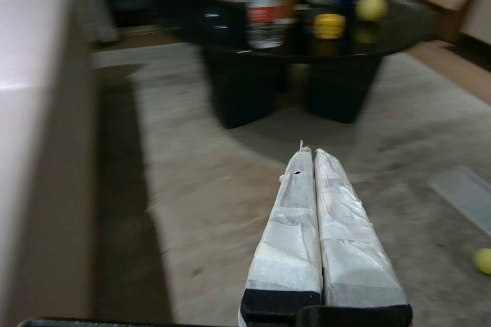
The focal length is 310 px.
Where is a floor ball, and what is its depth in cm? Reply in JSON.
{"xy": [489, 262], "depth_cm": 78.5}
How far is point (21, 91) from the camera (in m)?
0.60
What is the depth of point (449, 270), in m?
0.82
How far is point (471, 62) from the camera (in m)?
1.78
